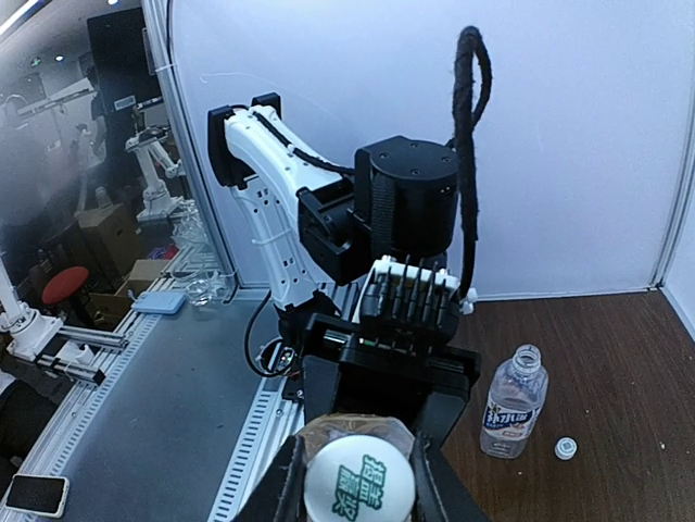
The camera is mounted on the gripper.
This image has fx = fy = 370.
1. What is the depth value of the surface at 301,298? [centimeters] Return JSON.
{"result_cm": 52.7}
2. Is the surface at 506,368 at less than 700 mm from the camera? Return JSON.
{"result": true}
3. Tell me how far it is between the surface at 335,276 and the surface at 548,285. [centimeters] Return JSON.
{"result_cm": 60.7}
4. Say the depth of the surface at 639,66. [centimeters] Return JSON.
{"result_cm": 44.6}
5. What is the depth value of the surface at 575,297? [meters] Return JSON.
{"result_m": 0.657}
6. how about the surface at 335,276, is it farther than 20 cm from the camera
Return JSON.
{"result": true}
